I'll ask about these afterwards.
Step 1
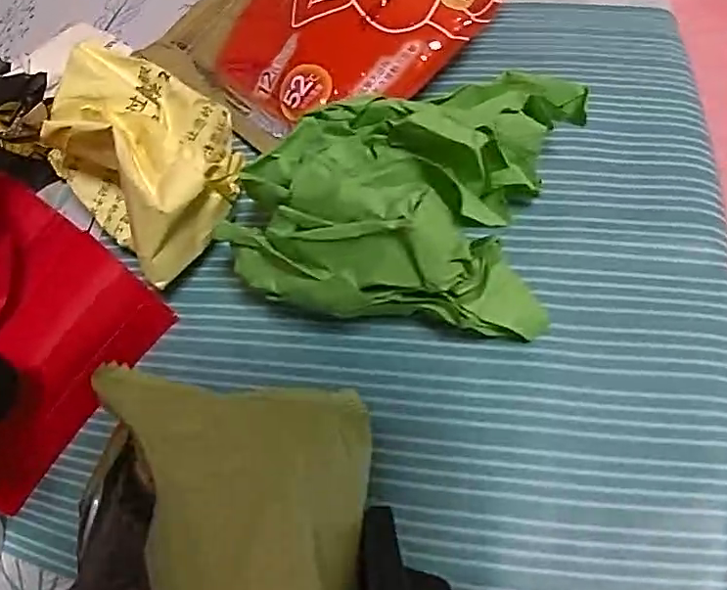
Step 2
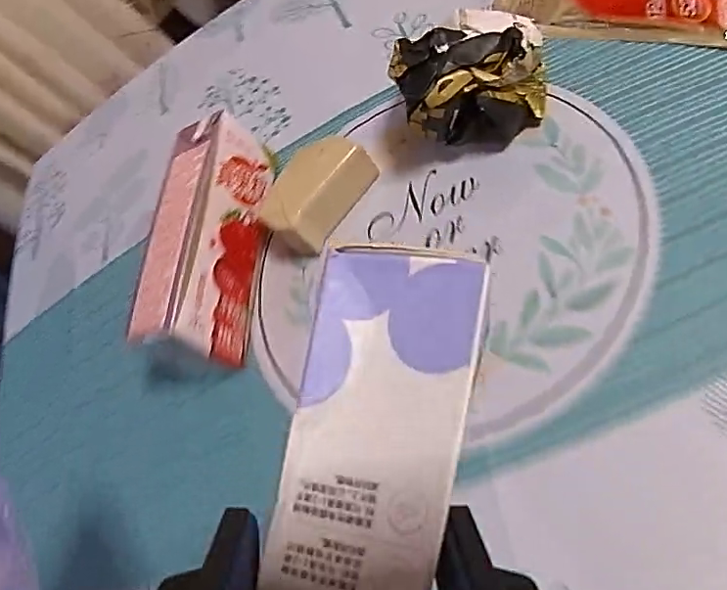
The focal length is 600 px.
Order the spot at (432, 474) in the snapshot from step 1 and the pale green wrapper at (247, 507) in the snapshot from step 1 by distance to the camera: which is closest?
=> The pale green wrapper at (247, 507) in the snapshot from step 1.
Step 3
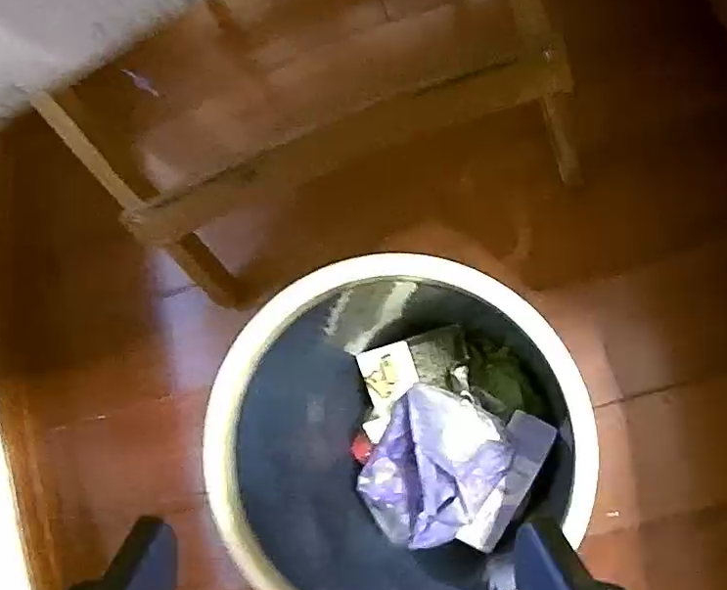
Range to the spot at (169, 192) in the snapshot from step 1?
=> 15.8 centimetres.
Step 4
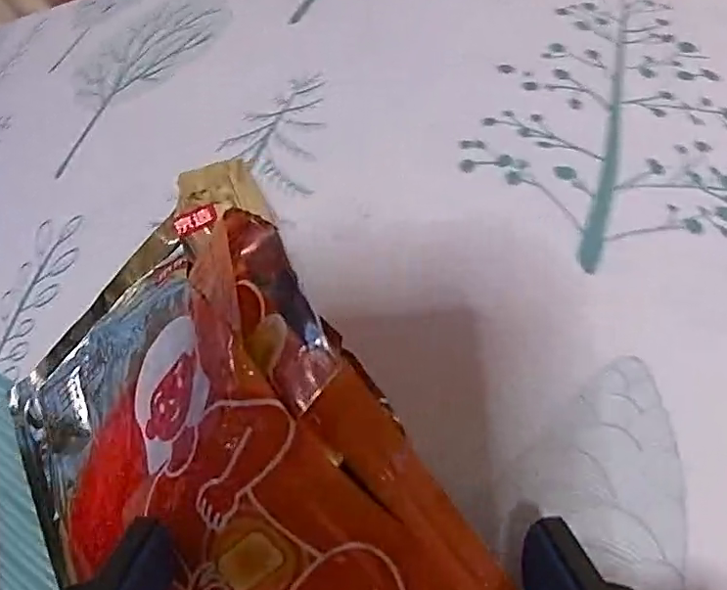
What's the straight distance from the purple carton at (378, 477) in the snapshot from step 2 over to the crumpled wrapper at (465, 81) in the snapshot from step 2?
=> 19.7 centimetres.
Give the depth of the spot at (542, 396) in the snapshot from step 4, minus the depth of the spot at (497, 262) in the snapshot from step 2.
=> -11.8 centimetres.
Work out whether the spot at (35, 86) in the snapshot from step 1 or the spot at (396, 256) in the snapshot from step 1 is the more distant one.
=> The spot at (35, 86) in the snapshot from step 1.
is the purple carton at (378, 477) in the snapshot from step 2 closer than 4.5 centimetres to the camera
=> No.
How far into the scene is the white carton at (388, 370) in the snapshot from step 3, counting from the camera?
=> 48.7 centimetres.
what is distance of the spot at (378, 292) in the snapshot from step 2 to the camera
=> 12.0 centimetres.
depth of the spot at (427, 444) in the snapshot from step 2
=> 10.6 centimetres.
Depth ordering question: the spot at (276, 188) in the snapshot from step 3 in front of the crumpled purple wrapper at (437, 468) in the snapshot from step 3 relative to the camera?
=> No.
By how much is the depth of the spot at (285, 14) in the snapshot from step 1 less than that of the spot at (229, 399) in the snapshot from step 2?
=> 7.2 centimetres.
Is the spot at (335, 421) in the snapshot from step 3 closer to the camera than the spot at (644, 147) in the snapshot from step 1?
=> No.
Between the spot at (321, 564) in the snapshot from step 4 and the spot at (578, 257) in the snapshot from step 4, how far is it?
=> 9.8 centimetres.
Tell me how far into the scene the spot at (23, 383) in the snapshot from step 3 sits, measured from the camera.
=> 72.5 centimetres.
